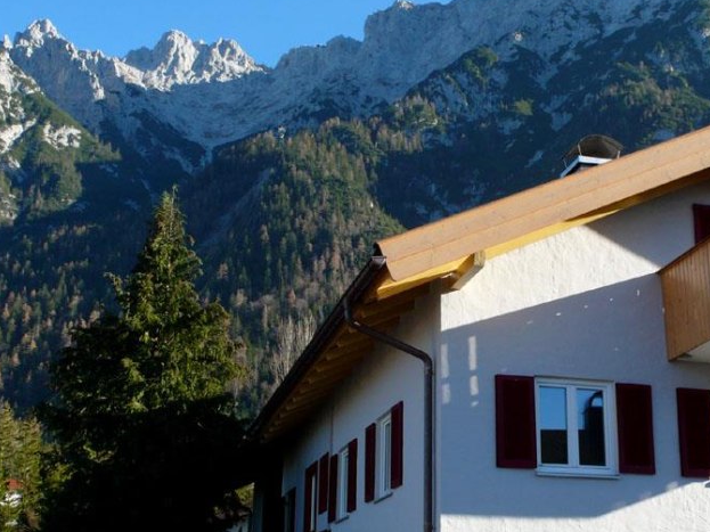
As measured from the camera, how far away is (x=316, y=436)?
23.2m

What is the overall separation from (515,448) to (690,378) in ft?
9.46

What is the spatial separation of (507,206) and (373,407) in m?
5.06

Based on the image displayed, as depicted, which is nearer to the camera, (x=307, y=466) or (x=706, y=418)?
(x=706, y=418)

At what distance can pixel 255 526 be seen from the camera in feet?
108

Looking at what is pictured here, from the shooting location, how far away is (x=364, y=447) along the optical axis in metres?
17.7

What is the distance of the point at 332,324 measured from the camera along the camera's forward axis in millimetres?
15556

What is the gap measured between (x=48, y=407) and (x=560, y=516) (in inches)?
798

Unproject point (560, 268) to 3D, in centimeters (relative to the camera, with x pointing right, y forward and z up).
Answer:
(281, 1455, -3)

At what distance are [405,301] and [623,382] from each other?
10.4 ft

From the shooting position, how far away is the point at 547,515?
43.8 feet

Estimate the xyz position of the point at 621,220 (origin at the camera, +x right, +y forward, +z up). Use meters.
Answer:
(3.81, 15.15, 0.65)

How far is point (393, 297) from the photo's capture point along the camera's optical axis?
47.8 feet

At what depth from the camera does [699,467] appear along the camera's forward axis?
1402 centimetres

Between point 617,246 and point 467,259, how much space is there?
8.66ft

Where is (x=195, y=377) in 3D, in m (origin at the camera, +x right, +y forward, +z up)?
(-4.49, 30.26, -3.15)

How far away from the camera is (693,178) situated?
1553 cm

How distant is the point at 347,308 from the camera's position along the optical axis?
1441 centimetres

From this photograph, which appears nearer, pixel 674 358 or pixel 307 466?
pixel 674 358

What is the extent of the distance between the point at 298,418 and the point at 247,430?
430cm
